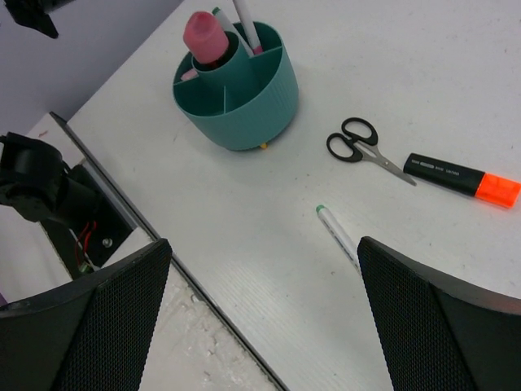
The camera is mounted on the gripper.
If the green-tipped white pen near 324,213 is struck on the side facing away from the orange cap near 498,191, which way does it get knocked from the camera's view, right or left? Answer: Right.
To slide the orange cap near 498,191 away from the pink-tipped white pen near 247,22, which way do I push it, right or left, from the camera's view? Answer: Right.
